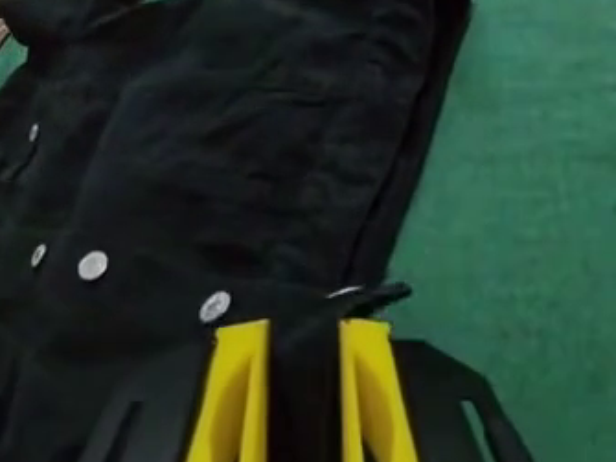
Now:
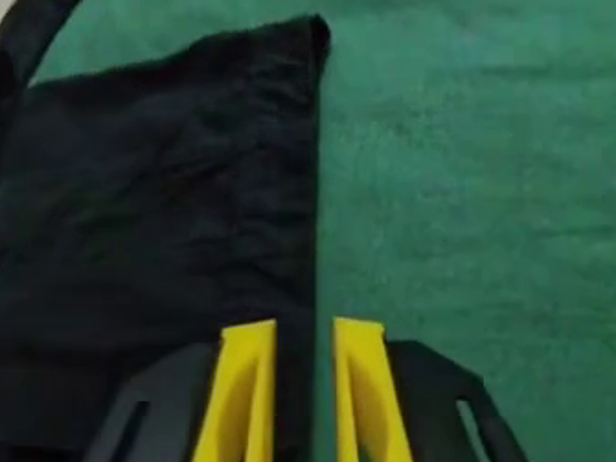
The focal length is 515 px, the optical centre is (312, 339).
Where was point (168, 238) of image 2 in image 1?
[262, 106]
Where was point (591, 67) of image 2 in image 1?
out of view
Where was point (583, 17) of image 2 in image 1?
out of view
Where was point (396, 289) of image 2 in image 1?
[469, 137]
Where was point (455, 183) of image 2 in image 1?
[526, 53]
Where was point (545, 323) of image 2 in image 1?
[609, 163]
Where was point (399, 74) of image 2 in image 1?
out of view
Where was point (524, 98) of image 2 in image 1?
out of view
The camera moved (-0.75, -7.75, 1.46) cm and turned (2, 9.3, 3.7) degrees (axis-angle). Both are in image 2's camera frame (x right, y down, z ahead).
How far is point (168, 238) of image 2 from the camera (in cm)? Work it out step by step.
In image 1: (262, 106)
Lens distortion: too large to triangulate
Depth by eye ≈ 30.0 cm
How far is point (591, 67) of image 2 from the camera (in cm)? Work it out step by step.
In image 1: out of view, so can't triangulate
Depth by eye ≈ 25.9 cm
